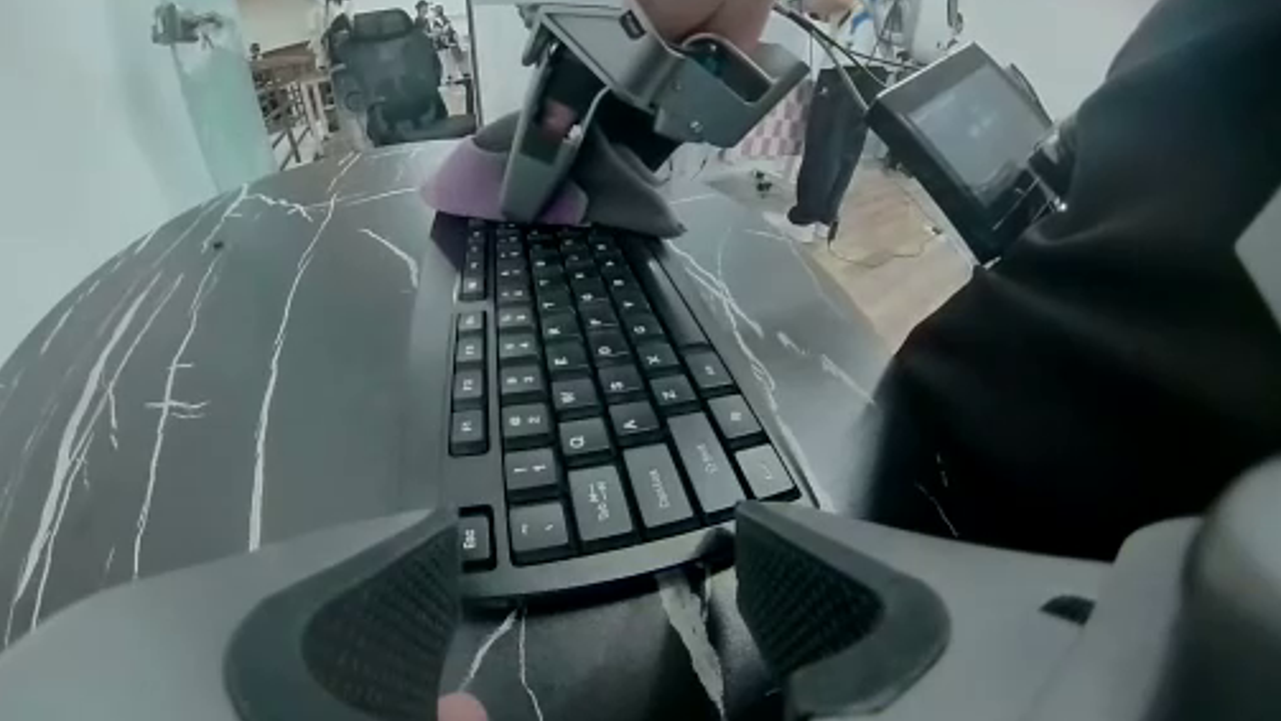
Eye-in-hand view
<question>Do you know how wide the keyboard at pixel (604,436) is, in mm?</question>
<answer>112 mm</answer>
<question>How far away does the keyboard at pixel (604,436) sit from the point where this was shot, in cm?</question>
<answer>12.9 cm</answer>
